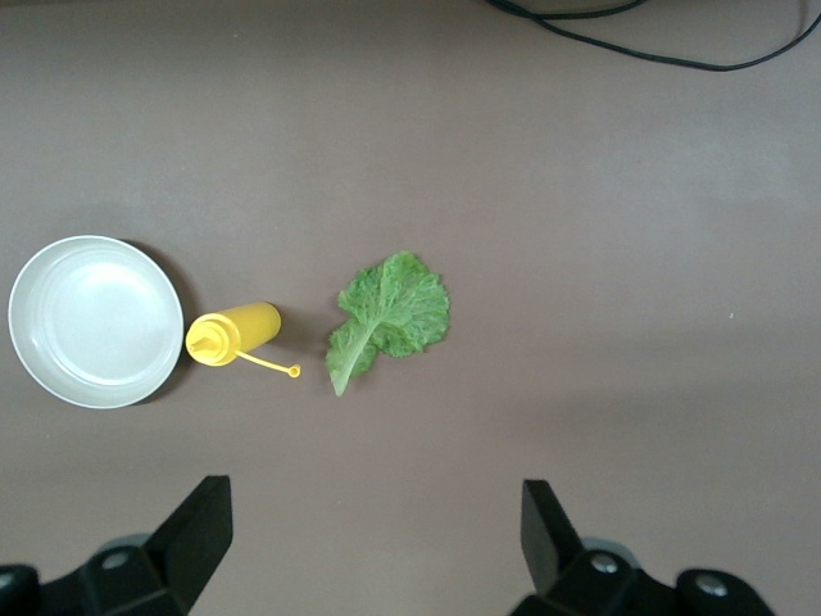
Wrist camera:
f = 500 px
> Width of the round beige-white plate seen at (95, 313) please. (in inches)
approximately 7.7 in
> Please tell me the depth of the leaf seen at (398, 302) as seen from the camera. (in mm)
approximately 557 mm
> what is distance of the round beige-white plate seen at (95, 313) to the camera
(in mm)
approximately 574 mm
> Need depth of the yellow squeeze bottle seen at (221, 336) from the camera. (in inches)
approximately 17.0 in
